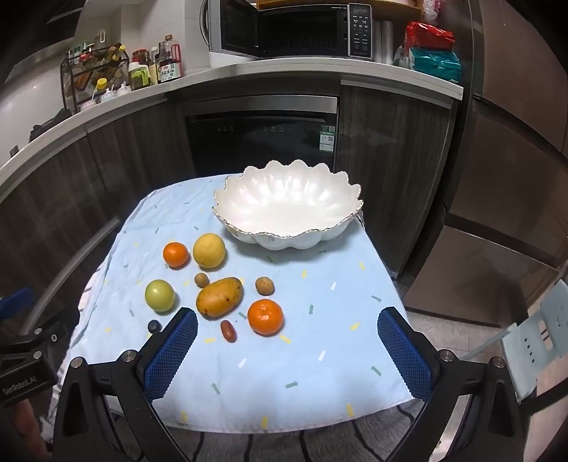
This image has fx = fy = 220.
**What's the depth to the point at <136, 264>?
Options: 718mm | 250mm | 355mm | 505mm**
355mm

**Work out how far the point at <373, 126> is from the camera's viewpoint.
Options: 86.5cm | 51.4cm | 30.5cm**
51.4cm

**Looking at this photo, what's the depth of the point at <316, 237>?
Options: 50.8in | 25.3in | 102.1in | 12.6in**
12.6in

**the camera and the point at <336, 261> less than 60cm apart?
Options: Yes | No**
Yes

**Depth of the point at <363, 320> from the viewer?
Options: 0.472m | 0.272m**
0.272m

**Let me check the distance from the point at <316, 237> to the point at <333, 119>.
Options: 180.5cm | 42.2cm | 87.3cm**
42.2cm

